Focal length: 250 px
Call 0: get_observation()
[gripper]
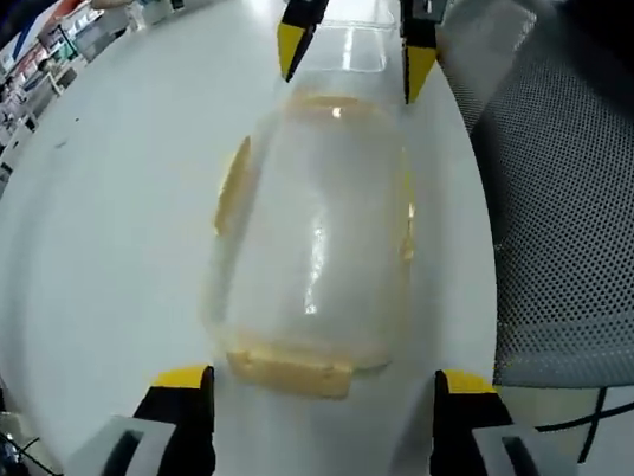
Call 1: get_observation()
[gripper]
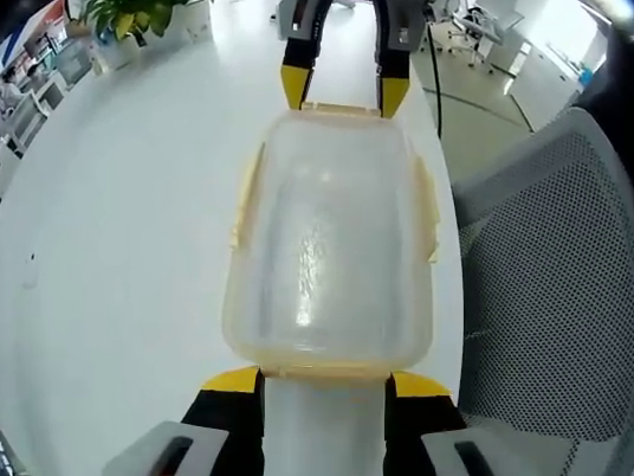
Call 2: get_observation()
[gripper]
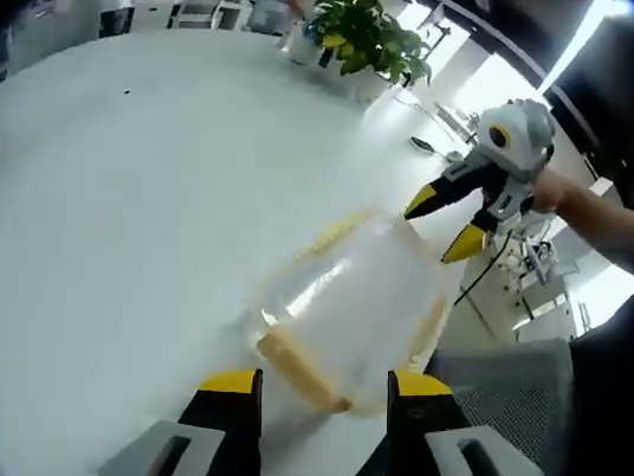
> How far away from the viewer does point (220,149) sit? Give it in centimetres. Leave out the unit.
29.2
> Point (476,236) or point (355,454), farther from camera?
point (476,236)
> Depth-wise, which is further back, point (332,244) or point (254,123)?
point (254,123)
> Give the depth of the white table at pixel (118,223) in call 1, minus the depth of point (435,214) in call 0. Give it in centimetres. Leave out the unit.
7.2
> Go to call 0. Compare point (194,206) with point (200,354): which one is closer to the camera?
point (200,354)
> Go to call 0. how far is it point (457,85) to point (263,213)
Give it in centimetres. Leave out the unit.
28.4
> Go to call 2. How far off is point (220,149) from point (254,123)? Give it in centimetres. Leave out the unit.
9.9
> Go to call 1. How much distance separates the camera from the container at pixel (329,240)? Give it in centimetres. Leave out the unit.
17.8
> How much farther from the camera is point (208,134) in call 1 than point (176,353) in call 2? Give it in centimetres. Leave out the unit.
11.4
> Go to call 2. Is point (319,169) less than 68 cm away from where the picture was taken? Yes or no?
yes
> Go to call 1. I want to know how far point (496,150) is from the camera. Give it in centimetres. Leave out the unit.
140.1
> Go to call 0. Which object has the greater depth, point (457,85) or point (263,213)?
point (457,85)
